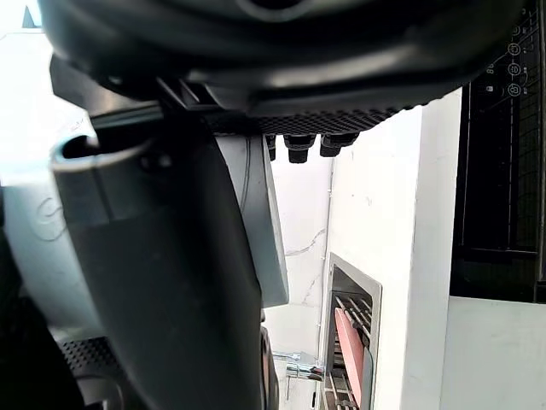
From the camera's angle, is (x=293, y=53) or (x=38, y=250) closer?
(x=293, y=53)

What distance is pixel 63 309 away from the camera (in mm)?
93

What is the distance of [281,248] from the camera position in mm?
105

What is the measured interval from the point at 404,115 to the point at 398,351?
0.27 meters

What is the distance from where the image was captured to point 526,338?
0.28 m

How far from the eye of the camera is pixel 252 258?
0.08 m

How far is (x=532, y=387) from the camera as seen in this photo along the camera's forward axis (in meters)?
0.28

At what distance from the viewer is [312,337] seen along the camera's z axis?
800 millimetres

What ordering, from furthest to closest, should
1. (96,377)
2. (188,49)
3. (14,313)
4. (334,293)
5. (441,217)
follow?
(334,293)
(441,217)
(96,377)
(14,313)
(188,49)

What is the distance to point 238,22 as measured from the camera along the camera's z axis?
4.1cm

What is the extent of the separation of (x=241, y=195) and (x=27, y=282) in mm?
81

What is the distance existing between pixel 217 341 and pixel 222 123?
0.06 m

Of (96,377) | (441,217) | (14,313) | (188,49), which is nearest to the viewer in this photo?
(188,49)

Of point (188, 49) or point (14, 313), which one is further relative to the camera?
point (14, 313)

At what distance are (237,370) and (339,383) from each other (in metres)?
0.71

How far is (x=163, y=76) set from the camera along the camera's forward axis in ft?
0.16

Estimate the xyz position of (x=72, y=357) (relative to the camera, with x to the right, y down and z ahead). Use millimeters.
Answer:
(-90, 66, 112)

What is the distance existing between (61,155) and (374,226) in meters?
0.40

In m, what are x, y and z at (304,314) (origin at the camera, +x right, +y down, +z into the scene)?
(0.083, 0.338, 0.808)

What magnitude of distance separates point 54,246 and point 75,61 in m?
0.07

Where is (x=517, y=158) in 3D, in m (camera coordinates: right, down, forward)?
(0.283, -0.057, 0.303)

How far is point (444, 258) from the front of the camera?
0.26m

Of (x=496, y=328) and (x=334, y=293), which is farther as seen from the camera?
(x=334, y=293)
